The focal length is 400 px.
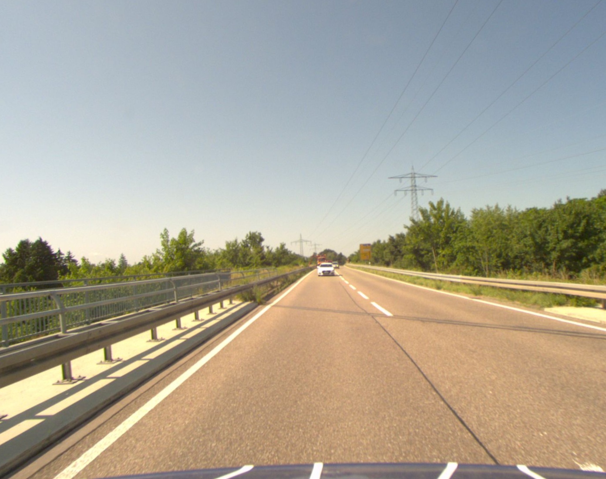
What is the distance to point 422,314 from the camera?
12652 millimetres

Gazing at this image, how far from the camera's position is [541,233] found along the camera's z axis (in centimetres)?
3086

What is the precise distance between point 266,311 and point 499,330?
7.42 meters

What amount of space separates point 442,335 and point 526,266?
92.1ft

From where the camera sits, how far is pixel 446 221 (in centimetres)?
4061

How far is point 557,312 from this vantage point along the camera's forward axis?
10496 millimetres

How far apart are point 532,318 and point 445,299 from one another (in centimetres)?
649

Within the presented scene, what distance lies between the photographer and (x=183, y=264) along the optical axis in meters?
28.1

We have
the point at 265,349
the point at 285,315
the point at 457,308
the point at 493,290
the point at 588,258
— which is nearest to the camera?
the point at 265,349

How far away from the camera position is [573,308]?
10200 millimetres

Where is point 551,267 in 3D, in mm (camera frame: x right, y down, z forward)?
(20362, 2290, 31543)

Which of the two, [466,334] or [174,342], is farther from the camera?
[466,334]

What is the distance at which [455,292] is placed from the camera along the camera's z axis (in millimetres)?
18214

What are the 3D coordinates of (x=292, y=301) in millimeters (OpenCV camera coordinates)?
(-425, 2695, 16886)

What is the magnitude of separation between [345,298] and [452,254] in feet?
79.8

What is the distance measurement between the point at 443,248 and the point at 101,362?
4045cm

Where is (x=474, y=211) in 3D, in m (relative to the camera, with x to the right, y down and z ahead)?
(22.72, -3.55, 51.78)

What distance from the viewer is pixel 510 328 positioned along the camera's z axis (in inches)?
368

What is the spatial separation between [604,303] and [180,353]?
9541 mm

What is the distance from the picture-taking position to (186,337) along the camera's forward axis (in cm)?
872

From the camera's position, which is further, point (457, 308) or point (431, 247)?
point (431, 247)

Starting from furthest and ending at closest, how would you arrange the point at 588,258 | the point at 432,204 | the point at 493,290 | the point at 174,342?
1. the point at 432,204
2. the point at 588,258
3. the point at 493,290
4. the point at 174,342

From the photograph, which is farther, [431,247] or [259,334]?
[431,247]
